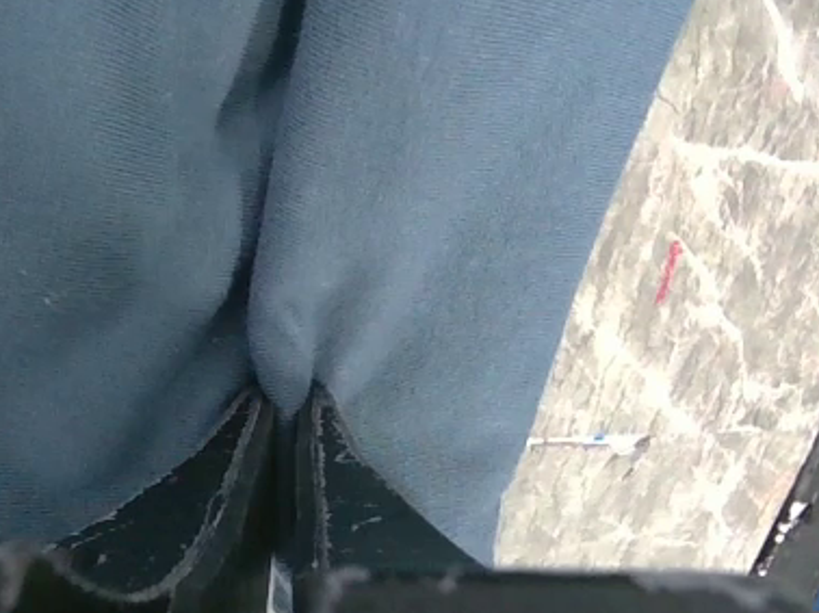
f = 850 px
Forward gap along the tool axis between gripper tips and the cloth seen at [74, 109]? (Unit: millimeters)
approximately 14 millimeters

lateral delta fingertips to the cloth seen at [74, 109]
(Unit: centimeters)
left by 2.9 centimeters

